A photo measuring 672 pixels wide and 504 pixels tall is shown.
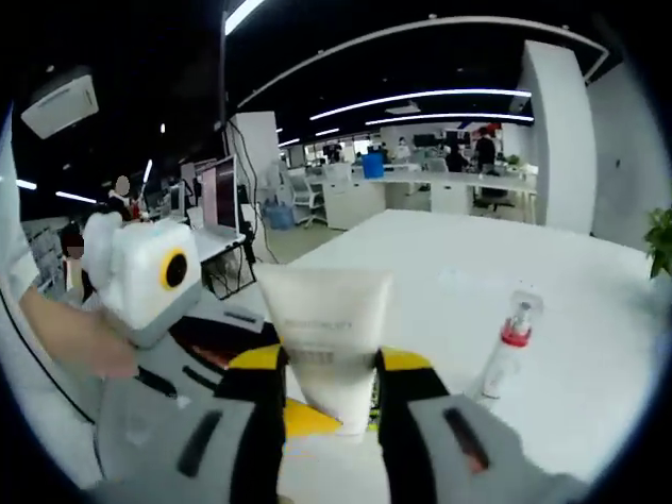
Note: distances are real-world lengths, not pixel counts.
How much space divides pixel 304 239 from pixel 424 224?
236.1 cm

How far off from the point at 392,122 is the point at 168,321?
237.91 inches

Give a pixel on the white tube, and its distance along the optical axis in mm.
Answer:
(324, 336), 97 mm

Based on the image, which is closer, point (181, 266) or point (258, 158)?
point (181, 266)

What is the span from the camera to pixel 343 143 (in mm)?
5099

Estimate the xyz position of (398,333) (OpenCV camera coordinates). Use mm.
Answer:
(114, 149, 378)

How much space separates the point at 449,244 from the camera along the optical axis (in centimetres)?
69.0

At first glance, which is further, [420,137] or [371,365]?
[420,137]

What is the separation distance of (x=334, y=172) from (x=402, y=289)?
282.6 cm

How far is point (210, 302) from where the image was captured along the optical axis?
159 millimetres

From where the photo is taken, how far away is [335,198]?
9.979ft

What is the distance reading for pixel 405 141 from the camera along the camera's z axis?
196.16 inches

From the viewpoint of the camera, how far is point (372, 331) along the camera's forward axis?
0.320 feet

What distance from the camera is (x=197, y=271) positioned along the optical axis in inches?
5.39

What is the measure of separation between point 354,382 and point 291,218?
3.70 m

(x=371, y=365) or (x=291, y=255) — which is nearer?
(x=371, y=365)

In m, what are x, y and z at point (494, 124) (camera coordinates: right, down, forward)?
(4.027, -3.187, 3.849)

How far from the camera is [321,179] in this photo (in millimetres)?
3272
